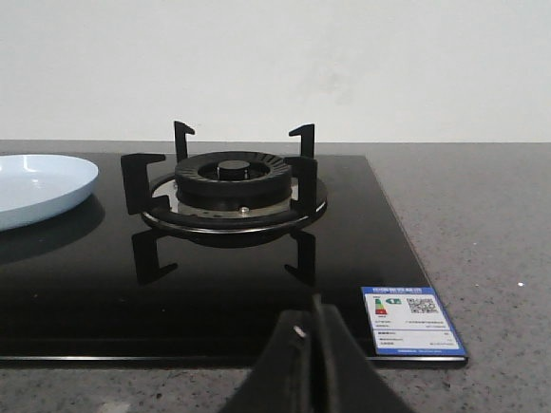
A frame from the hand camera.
The blue energy label is located 6.5 inches from the end effector's fingertips.
